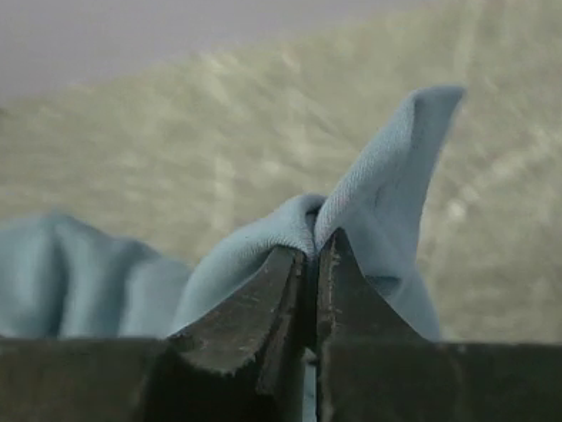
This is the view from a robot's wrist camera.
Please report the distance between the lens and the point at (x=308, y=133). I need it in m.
0.641
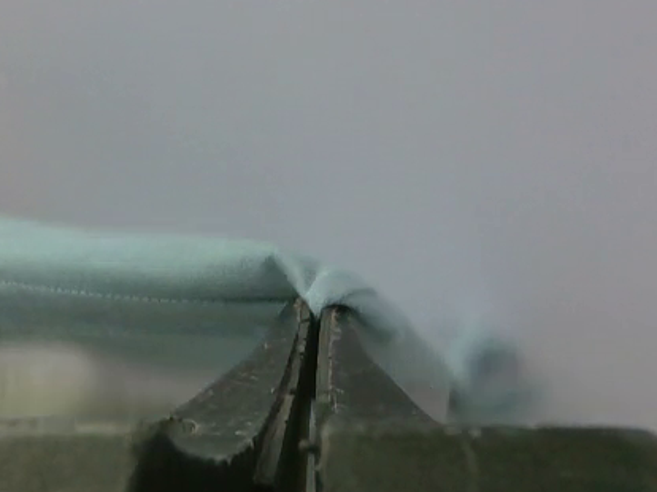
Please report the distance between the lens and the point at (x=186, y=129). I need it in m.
0.572
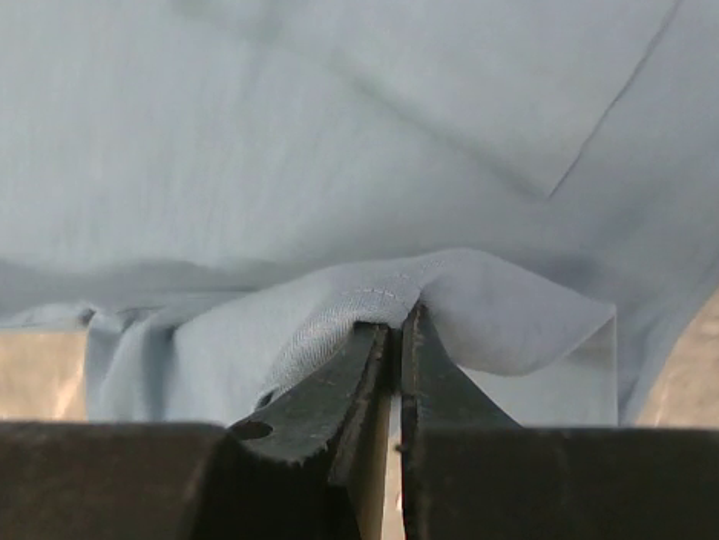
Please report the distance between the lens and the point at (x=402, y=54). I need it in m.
0.243
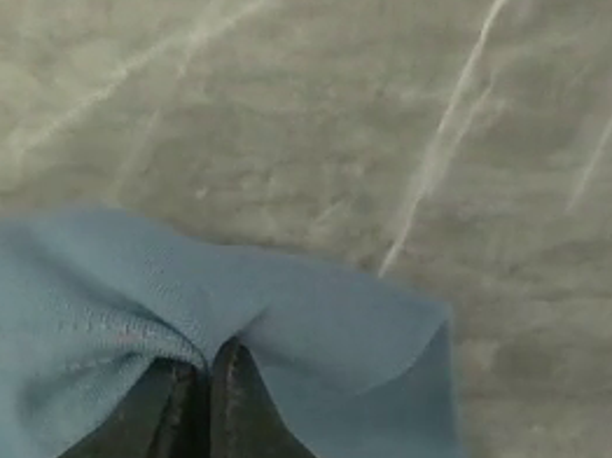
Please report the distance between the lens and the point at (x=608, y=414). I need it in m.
0.265
